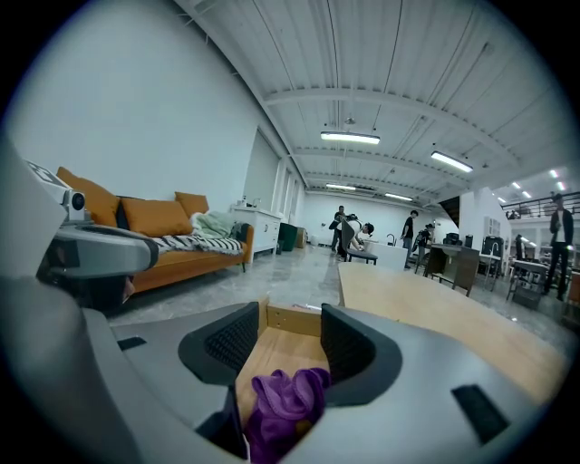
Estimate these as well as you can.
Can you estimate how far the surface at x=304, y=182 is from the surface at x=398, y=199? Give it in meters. 3.7 meters
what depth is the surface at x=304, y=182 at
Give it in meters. 4.8 meters
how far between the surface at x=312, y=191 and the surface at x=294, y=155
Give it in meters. 1.6 meters
